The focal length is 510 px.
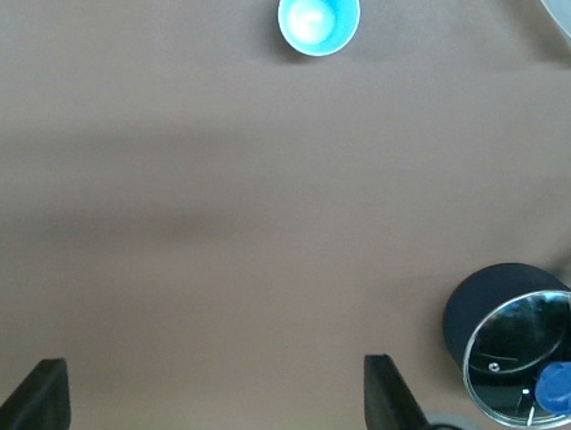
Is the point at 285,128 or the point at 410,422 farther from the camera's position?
the point at 285,128

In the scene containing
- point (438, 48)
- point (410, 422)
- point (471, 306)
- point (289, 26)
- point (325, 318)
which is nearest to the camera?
point (410, 422)

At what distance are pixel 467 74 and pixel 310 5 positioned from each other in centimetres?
19.3

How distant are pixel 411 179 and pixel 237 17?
0.893 ft

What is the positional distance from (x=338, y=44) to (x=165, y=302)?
375 millimetres

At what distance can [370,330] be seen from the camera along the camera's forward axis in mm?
662

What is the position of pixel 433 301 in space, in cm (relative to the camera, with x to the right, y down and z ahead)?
(18.5, 10.7, 65.2)

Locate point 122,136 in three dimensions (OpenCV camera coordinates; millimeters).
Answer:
(-189, -91, 569)

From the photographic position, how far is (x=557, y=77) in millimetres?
569

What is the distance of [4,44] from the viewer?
0.530 metres

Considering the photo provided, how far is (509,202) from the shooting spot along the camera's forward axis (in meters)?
0.614

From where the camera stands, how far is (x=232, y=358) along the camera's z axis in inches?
26.28

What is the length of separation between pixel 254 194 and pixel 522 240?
1.080 ft

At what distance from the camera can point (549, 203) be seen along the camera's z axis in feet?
2.023

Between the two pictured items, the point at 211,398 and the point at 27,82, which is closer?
the point at 27,82

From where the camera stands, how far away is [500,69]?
564 mm

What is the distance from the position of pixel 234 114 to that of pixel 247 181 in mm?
81

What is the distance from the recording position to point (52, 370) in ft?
0.454

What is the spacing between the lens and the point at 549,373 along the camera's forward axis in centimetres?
57.1

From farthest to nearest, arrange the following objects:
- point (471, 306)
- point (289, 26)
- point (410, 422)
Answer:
point (471, 306), point (289, 26), point (410, 422)

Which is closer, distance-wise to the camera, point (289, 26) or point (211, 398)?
point (289, 26)

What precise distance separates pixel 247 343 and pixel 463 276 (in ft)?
0.931

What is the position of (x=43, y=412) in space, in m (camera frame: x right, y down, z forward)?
(-0.064, 0.052, 0.132)
